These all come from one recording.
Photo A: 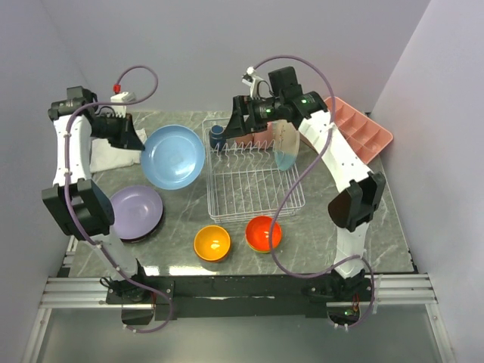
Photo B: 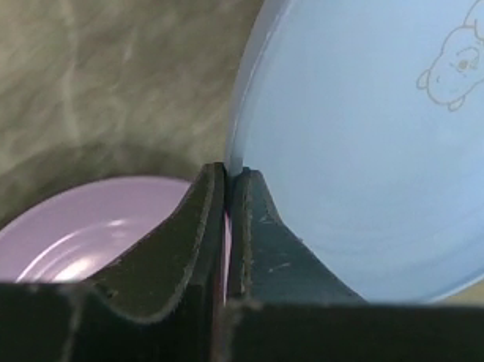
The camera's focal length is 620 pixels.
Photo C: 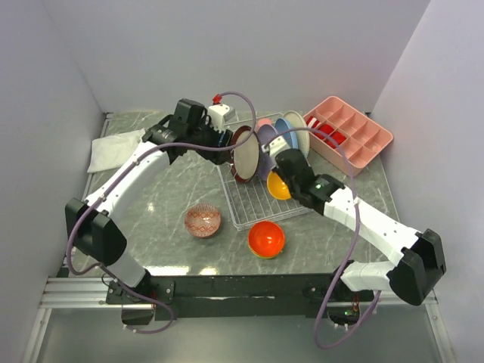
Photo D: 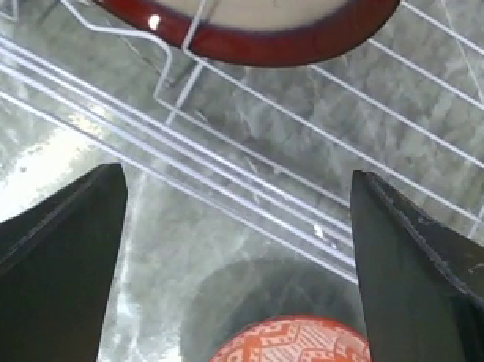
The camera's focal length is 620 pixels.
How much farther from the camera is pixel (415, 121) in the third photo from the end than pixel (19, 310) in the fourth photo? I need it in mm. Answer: 108 millimetres.
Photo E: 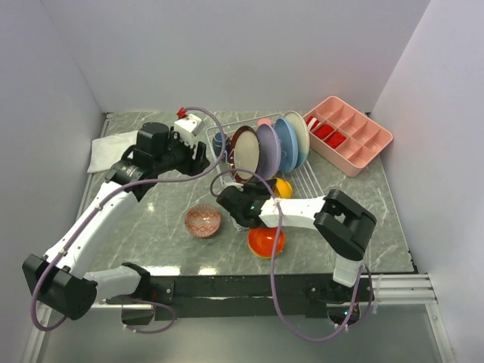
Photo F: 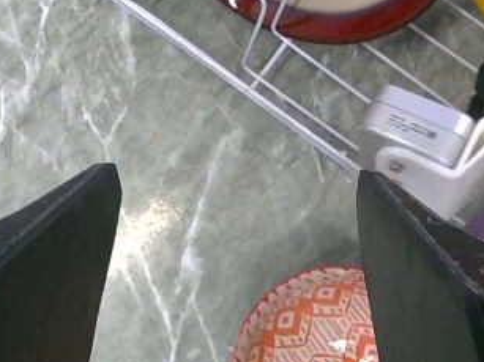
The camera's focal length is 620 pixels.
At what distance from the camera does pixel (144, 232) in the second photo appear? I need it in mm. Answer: 361 millimetres.
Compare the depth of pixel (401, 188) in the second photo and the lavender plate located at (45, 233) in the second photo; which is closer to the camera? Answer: Pixel (401, 188) in the second photo.
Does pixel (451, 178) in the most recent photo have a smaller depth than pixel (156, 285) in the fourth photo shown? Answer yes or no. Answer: Yes.
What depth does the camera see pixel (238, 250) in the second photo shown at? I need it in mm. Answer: 97 millimetres.
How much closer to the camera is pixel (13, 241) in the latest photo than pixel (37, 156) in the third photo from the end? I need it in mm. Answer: 264 millimetres.
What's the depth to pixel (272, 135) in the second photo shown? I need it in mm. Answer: 161 millimetres.
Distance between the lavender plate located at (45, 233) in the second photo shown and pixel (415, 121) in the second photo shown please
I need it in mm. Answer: 211 millimetres.
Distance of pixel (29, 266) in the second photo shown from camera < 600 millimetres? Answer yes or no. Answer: Yes.
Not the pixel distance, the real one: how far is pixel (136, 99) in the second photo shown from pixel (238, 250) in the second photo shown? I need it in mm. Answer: 276 millimetres.
